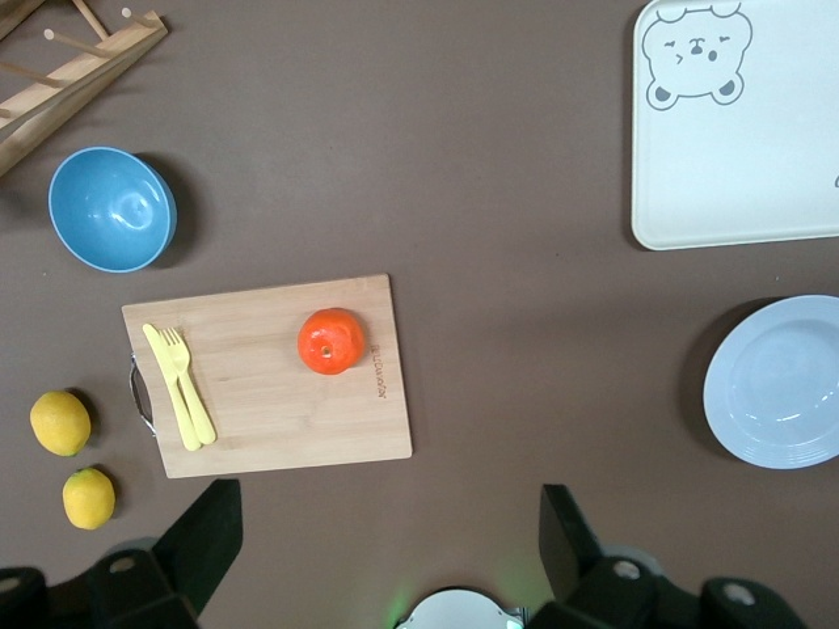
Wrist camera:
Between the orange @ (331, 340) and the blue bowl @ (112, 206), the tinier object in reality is the orange.
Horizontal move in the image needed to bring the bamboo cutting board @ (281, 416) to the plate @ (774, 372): right.
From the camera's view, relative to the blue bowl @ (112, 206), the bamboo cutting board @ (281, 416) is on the right.
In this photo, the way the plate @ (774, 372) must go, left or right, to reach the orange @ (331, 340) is left.
